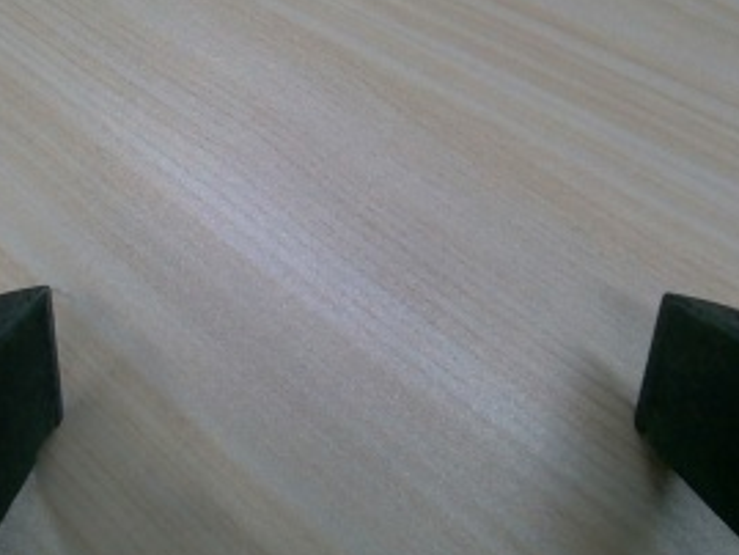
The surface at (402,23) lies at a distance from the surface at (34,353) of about 11.0 cm.
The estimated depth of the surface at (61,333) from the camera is 9.8 cm.
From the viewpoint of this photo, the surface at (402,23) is 13.9 cm away.
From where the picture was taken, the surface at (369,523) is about 9.2 cm away.
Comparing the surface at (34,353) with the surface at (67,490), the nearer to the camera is the surface at (34,353).
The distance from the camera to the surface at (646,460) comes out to 10.2 cm.
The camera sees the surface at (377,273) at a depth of 11.0 cm.
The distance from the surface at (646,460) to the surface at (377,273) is 5.3 cm.
